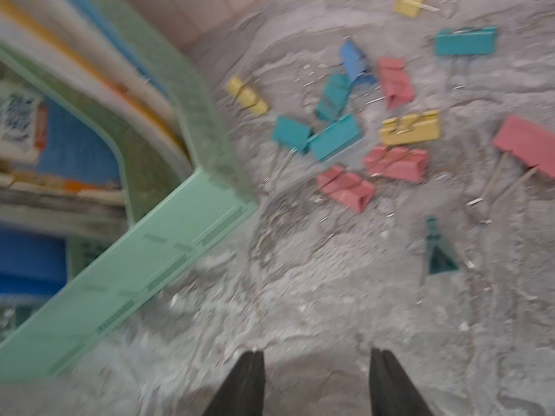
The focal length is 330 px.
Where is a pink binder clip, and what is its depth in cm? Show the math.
Position in the image: (391, 73)
Endpoints: (387, 57), (401, 103)
Apparent span = √((401 − 387)² + (103 − 57)²) = 48 px
True span ≈ 5.0 cm
Distance from the camera = focal length × true span / apparent span = 330 × 5.0 / 48 = 34.4 cm
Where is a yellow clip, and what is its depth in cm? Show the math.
Position in the image: (411, 128)
Endpoints: (378, 133), (439, 123)
Apparent span = √((439 − 378)² + (133 − 123)²) = 62 px
True span ≈ 5.4 cm
Distance from the camera = focal length × true span / apparent span = 330 × 5.4 / 62 = 28.7 cm
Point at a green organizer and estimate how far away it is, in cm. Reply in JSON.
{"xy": [181, 217], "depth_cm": 30.5}
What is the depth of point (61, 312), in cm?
32.2
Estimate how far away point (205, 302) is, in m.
0.34
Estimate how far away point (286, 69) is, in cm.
41.4
